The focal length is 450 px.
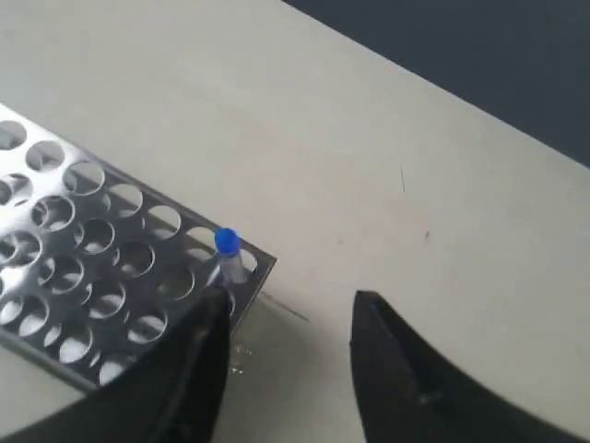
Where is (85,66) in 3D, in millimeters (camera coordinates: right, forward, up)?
(-183, 403, 119)

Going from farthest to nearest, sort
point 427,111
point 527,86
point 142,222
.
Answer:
point 527,86 > point 427,111 > point 142,222

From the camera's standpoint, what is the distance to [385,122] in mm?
456

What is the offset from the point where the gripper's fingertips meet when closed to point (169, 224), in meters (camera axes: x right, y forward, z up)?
(-0.073, 0.148, 0.019)

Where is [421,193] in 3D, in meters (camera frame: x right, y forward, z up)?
(0.120, 0.426, 0.008)

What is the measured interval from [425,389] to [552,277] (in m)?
0.40

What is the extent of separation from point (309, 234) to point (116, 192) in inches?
6.49

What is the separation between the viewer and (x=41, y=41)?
0.40 m

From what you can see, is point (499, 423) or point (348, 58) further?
point (348, 58)

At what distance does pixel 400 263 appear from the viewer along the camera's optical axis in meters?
0.39

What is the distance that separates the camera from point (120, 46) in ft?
1.38

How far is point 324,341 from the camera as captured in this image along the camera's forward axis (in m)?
0.34

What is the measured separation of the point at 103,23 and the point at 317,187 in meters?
0.25

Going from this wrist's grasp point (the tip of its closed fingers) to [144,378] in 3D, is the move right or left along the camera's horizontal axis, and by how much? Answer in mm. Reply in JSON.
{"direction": "left", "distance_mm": 24}

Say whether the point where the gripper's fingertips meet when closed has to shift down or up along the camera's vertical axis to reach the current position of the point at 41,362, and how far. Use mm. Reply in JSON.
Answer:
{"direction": "down", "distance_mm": 45}

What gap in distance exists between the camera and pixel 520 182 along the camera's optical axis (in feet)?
1.51

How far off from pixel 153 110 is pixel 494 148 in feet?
1.11

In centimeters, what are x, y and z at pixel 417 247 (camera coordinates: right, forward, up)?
(10.8, 39.7, -4.0)

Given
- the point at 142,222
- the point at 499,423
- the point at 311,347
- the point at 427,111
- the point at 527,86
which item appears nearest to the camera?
the point at 499,423

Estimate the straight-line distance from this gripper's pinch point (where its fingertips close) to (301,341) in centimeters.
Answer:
22.9

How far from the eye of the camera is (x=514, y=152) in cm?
47.6

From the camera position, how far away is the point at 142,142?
1.255 ft

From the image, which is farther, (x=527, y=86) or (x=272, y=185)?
(x=527, y=86)

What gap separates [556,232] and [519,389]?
0.16m

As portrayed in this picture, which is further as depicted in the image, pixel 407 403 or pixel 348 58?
pixel 348 58

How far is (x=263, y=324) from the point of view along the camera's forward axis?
0.34 meters

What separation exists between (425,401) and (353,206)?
0.33 metres
